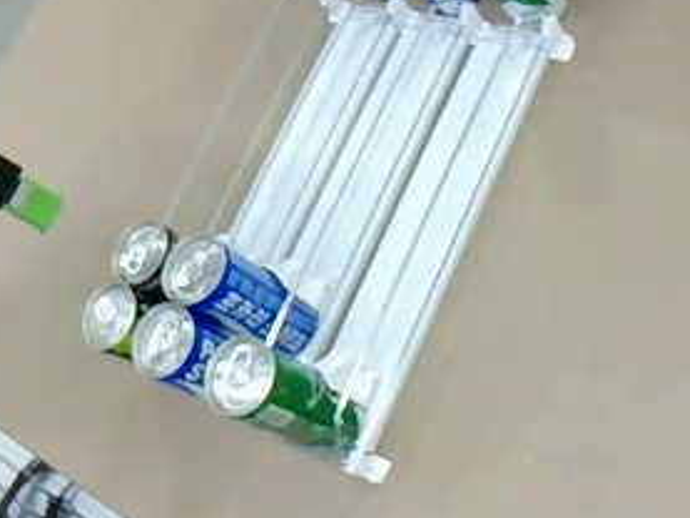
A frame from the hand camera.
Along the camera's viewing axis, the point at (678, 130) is 634mm out.
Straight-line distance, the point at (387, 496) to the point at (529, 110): 316mm.
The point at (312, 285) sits 725mm from the camera.
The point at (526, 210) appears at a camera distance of 667mm.
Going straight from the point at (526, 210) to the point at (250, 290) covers 213mm.
